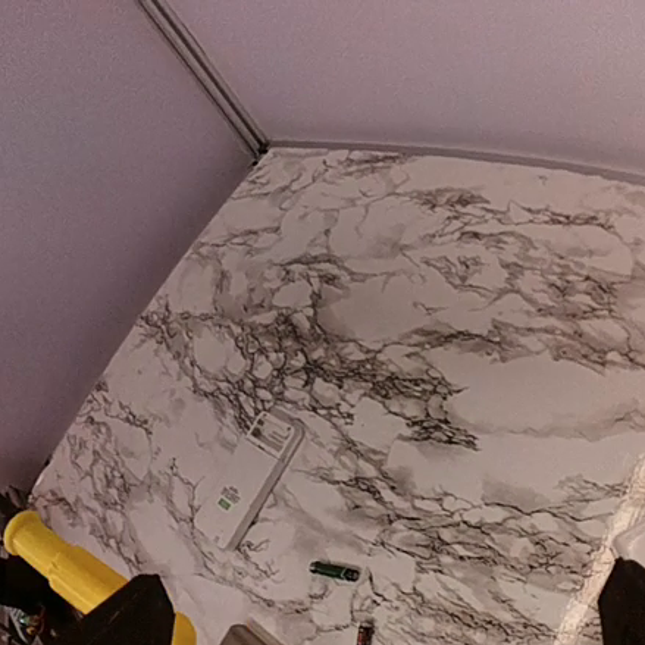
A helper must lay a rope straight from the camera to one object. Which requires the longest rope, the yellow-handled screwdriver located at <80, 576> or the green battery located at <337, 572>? the green battery
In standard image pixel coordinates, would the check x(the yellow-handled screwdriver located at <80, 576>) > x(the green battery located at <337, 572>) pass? no
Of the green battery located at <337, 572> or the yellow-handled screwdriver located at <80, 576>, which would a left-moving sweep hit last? the yellow-handled screwdriver
